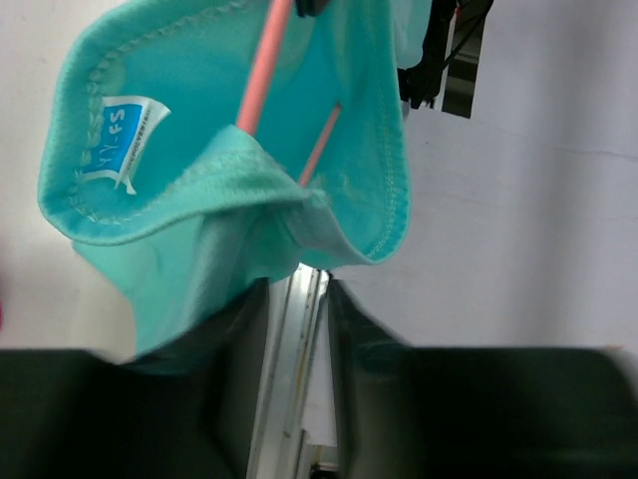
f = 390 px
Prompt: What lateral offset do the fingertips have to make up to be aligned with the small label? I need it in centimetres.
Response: left: 4.0 cm

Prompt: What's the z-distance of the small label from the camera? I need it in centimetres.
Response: approx. 9.7 cm

